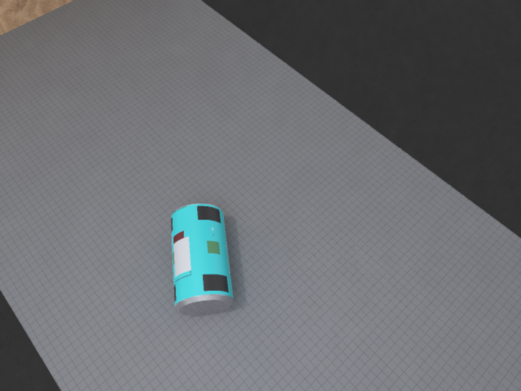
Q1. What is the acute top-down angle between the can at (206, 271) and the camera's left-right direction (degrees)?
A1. 81 deg

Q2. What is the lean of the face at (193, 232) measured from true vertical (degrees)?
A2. 85 deg

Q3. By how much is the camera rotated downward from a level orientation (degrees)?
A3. 60 deg

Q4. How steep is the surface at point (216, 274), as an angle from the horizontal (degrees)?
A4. 36 deg

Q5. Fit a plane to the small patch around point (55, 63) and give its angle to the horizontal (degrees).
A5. 0 deg

